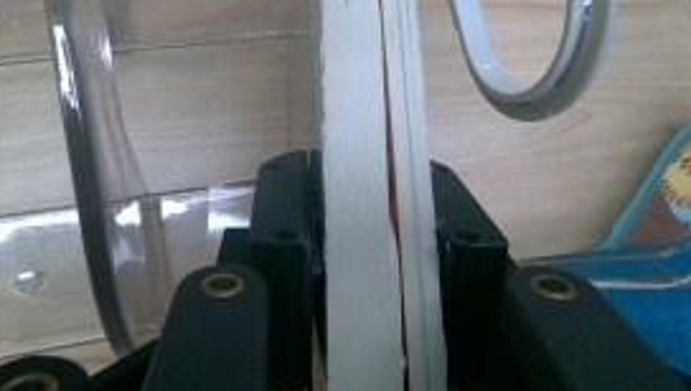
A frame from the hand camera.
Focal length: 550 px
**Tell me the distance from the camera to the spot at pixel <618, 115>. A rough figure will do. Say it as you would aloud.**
ten inches

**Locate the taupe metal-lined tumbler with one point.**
not found

